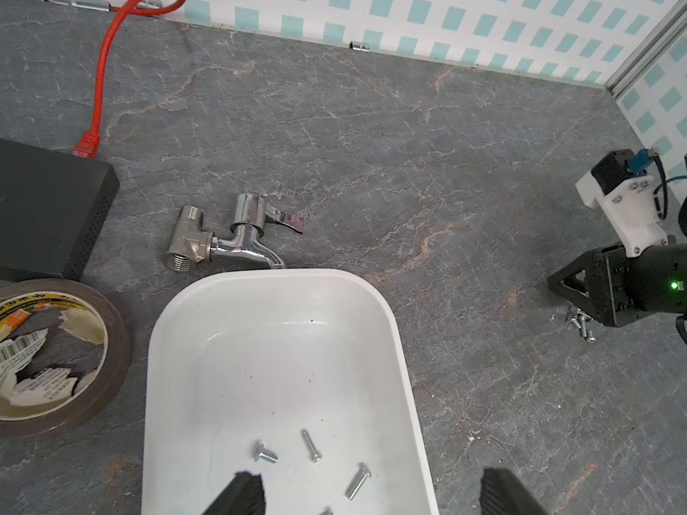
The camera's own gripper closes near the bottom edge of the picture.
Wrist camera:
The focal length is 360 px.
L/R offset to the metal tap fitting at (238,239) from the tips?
left by 0.110 meters
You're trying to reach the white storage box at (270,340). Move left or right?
left
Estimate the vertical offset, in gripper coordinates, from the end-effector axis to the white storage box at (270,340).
down by 0.082 meters
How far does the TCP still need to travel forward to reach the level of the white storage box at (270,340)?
0.187 meters
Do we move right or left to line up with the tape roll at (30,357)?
left
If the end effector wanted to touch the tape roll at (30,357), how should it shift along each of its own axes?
left by 0.223 meters, down by 0.057 meters, forward by 0.131 meters
